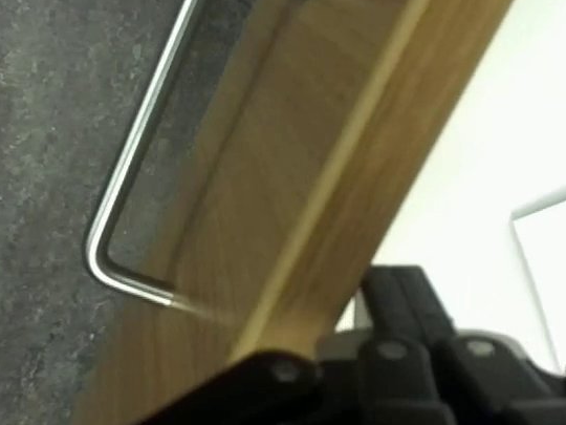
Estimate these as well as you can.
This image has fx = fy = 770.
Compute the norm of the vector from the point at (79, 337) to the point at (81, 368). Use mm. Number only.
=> 53
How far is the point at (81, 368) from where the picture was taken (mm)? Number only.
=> 1132
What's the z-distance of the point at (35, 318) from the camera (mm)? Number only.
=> 1092
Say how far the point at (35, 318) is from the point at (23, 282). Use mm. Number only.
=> 59
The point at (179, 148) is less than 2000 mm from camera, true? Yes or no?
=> yes
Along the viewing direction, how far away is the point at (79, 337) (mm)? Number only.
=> 1113
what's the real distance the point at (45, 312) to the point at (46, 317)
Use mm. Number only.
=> 9
